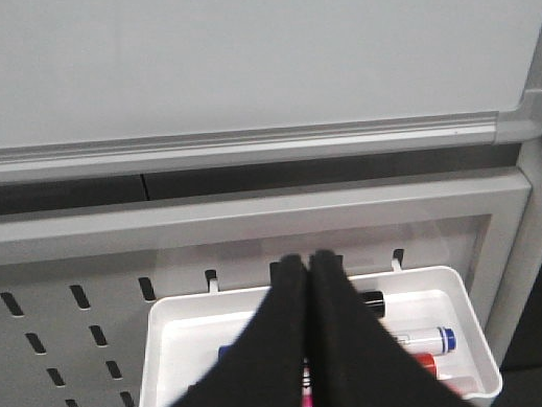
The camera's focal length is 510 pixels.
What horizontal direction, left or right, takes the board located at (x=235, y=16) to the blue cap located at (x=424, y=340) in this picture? right
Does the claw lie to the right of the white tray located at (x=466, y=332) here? no
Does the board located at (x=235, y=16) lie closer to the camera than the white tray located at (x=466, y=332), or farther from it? closer
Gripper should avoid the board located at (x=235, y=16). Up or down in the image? down
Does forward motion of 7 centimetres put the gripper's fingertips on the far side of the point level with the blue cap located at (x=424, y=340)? no
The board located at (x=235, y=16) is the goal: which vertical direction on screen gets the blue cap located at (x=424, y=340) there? up
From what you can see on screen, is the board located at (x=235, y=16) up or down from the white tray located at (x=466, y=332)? up
